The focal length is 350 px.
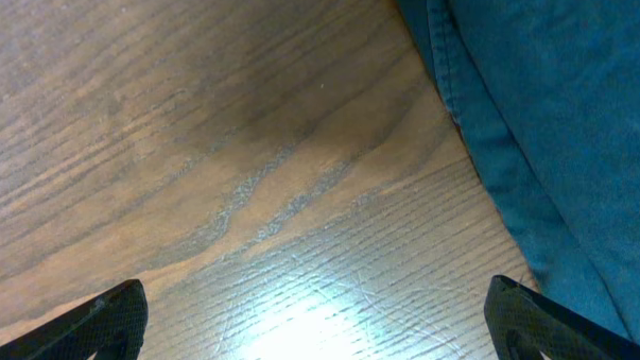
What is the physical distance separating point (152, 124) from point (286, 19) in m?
0.09

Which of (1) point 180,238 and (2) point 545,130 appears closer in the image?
(2) point 545,130

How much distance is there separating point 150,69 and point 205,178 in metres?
0.06

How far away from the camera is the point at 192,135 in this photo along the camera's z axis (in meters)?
0.17

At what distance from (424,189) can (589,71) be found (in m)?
0.09

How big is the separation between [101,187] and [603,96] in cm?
24.8

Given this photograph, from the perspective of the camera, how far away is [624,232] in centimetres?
15.6

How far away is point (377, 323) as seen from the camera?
0.17 meters

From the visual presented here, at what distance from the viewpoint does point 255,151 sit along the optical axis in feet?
0.57

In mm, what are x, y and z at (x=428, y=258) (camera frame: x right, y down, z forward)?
(52, 38, 167)

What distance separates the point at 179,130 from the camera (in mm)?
175

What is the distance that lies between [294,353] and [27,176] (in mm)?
174

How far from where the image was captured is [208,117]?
0.17 metres

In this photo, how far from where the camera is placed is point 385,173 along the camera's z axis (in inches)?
6.58

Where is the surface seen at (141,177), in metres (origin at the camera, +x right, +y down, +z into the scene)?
(-0.094, -0.001, 0.179)

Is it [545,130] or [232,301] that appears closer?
[545,130]

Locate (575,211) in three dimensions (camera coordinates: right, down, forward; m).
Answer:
(0.116, 0.015, 0.158)

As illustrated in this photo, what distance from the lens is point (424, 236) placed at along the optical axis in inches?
6.57

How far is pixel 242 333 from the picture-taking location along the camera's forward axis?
0.584ft

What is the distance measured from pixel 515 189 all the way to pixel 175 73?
175mm

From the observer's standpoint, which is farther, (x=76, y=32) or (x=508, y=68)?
(x=76, y=32)
